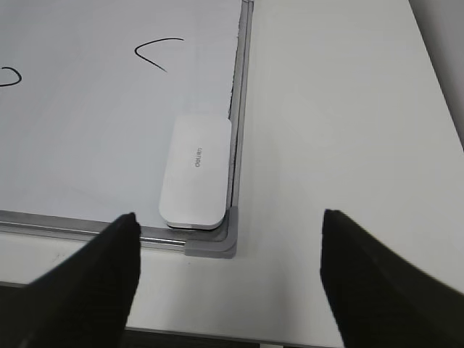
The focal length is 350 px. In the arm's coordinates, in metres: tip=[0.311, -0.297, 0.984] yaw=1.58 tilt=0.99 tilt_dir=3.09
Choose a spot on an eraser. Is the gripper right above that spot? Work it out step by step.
Eraser: at (196, 173)
Going straight down, the gripper lands at: (200, 325)
Gap right in the picture ≈ -0.010 m
Gap up in the picture ≈ 0.126 m
Picture right, in the arm's axes = (cos(yaw), sin(yaw)) = (cos(1.58), sin(1.58)) = (-0.009, 1.000)
Picture up, in the arm's axes = (-sin(yaw), cos(yaw)) = (-1.000, -0.009)
Move = gap right × picture right + gap up × picture up = -0.010 × (-0.009, 1.000) + 0.126 × (-1.000, -0.009) = (-0.126, -0.011) m
Target = tip + move = (0.311, -0.297) + (-0.126, -0.011) = (0.185, -0.308) m
Length of the move = √((-0.126)² + (-0.011)²) = 0.126 m
Lined up (within 0.02 m)? 0.126 ≥ 0.02, so no
